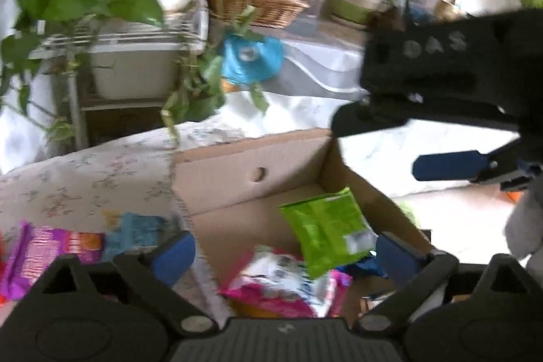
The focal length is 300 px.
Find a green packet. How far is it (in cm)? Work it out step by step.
Pixel: (333, 232)
Opposite edges: (299, 242), (363, 215)
Size in pixels = √((363 - 299)² + (242 - 215)²) = 69 px
Actual size ≈ 5.7 cm
Distance from the camera = focal length · actual size / size in pixels = 300 · 5.7 / 69 = 24.8 cm
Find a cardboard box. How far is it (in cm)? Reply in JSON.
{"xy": [231, 188], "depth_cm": 30.4}
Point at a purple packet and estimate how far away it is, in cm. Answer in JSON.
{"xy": [37, 246], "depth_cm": 19.3}
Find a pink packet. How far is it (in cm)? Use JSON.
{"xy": [274, 281], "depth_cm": 20.0}
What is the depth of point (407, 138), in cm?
72.1
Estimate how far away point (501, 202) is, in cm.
101.8
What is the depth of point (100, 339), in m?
0.05
